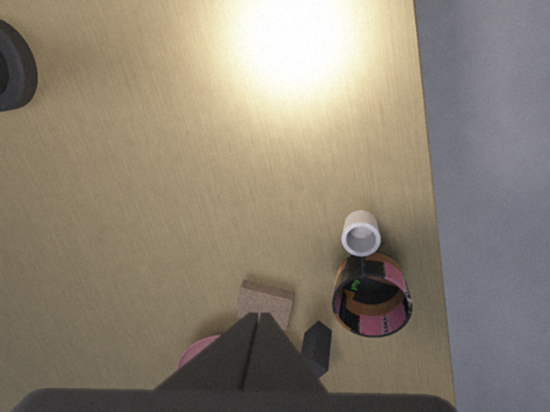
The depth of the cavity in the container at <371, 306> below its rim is 44mm.
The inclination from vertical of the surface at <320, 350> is 0°.
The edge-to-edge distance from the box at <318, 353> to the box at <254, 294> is 22mm.
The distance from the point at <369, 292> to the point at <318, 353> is 83mm.
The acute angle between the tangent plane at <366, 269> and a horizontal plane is 89°.
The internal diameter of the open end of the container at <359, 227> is 27mm.
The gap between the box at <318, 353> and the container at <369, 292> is 43mm.
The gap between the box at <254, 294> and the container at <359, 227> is 93mm.
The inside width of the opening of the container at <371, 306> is 67mm.
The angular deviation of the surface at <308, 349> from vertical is 0°.
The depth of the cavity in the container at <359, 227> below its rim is 26mm.
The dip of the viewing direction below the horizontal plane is 64°.
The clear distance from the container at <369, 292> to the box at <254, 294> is 48mm.
